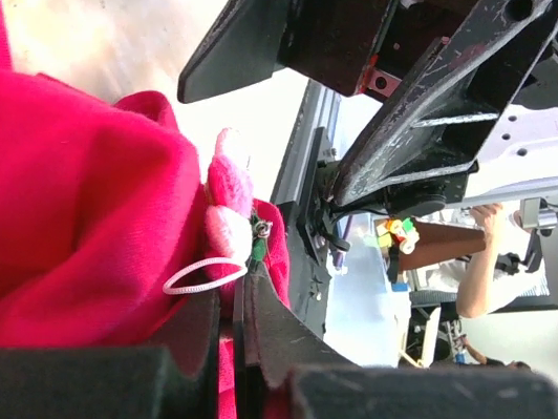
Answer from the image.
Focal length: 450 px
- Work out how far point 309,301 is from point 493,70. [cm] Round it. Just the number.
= 28
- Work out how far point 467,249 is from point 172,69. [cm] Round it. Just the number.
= 88
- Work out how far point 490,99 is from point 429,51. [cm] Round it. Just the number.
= 4
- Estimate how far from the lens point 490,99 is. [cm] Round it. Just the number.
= 18
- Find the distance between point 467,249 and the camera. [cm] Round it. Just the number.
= 99
